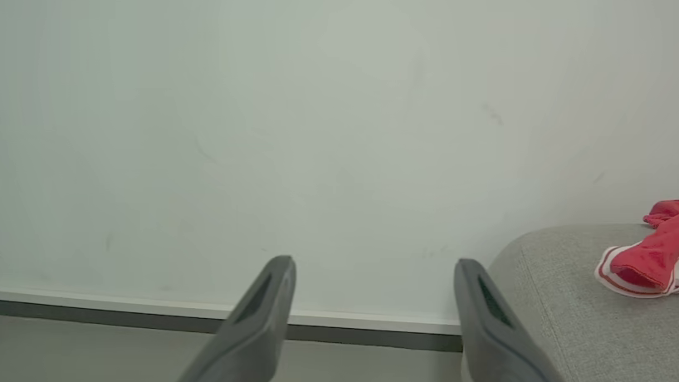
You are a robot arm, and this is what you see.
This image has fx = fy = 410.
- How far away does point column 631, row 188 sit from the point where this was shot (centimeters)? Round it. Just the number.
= 55
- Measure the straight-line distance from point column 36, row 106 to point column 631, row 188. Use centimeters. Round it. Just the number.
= 90
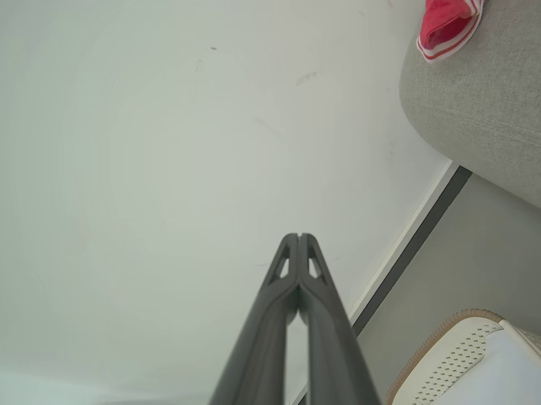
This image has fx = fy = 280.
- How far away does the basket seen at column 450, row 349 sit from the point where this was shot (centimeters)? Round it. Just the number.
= 39
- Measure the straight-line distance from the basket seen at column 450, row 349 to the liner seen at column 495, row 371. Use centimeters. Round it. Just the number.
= 7
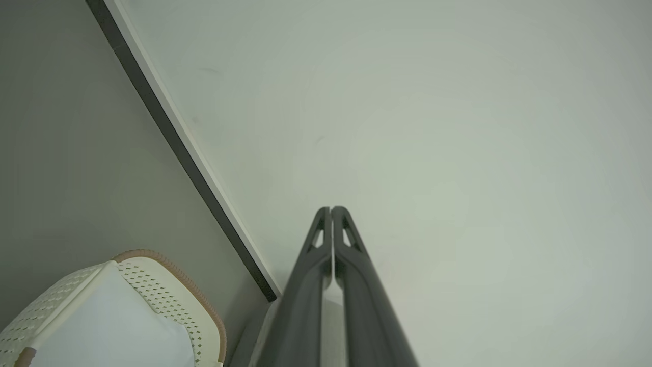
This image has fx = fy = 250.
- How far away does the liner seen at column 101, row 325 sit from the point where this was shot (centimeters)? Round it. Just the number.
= 36
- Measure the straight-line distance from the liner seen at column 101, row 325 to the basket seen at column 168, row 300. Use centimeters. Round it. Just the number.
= 10
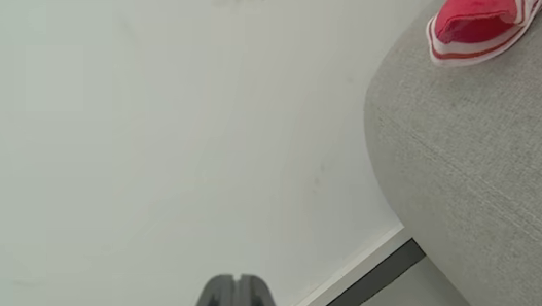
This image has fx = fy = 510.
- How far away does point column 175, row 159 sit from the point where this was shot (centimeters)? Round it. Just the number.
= 60
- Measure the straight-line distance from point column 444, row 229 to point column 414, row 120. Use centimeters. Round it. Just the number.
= 8
